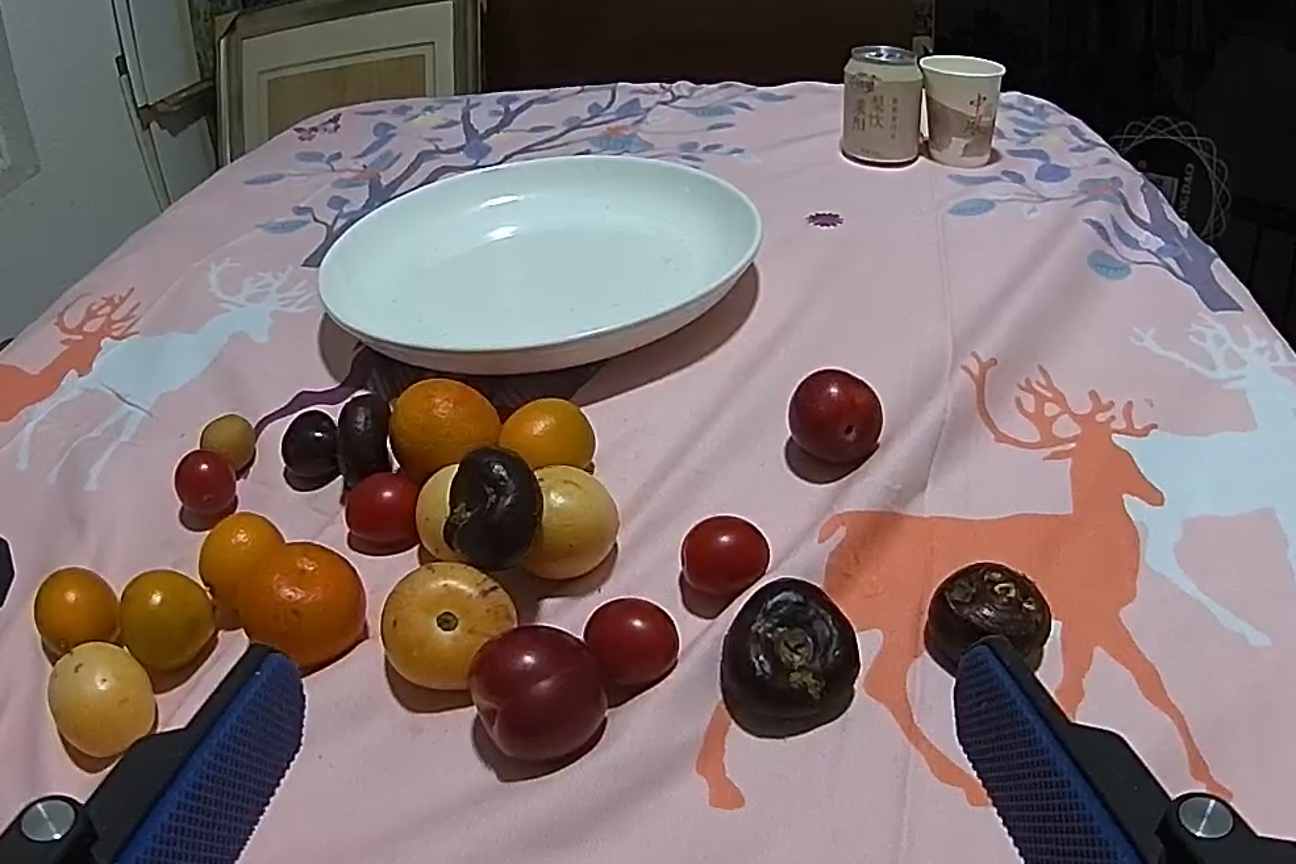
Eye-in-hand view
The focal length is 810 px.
Q: Measuring horizontal pixel position from the image's left edge, is the smaller red tomato @ column 630, row 643 nearer to that edge than the paper cup?
A: yes
Q: Camera's view: is leftward or rightward the way to push the single red plum @ column 834, row 416 so it ends up touching the smaller red tomato @ column 630, row 643?
A: leftward
Q: Pulled directly away from the camera, would the paper cup lead the way ahead of the single red plum @ column 834, row 416?
A: yes
Q: If you packed items into a bag while scanning the picture left to right, would the dark red plum @ column 538, row 692 go in after the paper cup?
A: no
Q: If objects in the photo were listed from top to bottom, which of the paper cup or the shrivelled dark fruit @ column 495, row 508 would come earlier?
A: the paper cup
Q: Applying a synthetic depth-of-field filter focused right near the lens, which would lose more detail, the single red plum @ column 834, row 416 or the paper cup?
A: the paper cup
